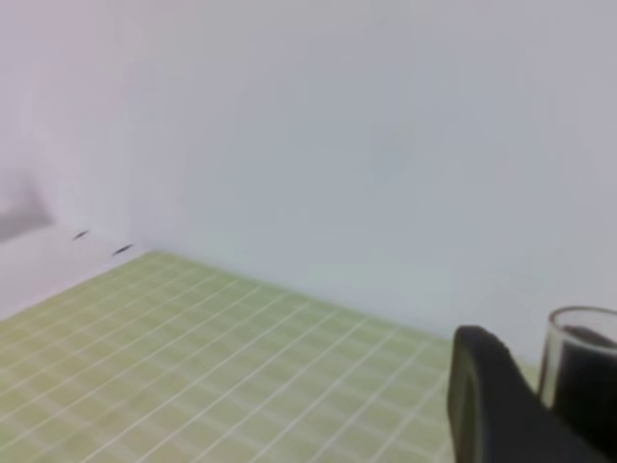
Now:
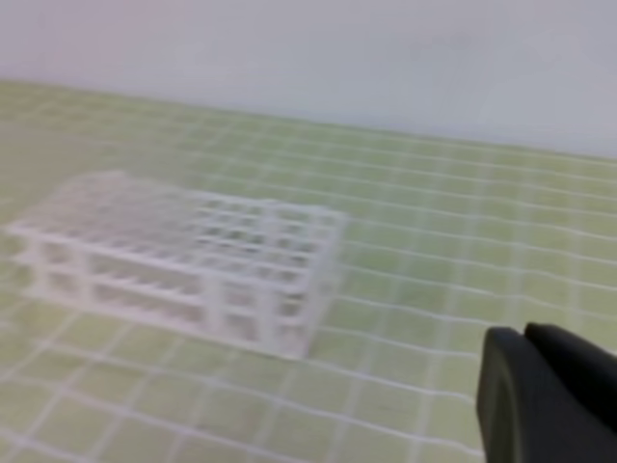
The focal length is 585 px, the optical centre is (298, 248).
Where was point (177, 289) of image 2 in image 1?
out of view
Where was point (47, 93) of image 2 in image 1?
[295, 306]
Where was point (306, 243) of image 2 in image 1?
out of view
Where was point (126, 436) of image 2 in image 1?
out of view
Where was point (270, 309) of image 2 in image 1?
out of view
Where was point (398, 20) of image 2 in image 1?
out of view
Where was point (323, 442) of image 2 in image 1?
out of view
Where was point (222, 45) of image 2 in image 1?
[500, 289]
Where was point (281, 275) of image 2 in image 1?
out of view
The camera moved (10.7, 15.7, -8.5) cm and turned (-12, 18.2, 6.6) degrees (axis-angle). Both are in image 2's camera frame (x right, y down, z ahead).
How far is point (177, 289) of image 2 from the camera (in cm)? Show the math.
Match in image 1: out of view, so can't triangulate
Depth ~ 43.5 cm
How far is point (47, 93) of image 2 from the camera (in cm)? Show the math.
Match in image 1: (295, 306)
Lens distortion: small
With the camera's turn undone = (295, 306) rotated by (12, -18.2, -6.6) degrees = (102, 193)
Shift in y = 193 - 93 = 100 px
Pixels from centre = 193 - 248 = -55 px
Depth = (focal length * move down - pixels from centre * move ahead) / shift = (585 * 15.7 - (-55) * (-8.5)) / 100 = (9184.5 - 467.5) / 100 = 8717 / 100 = 87.2 cm
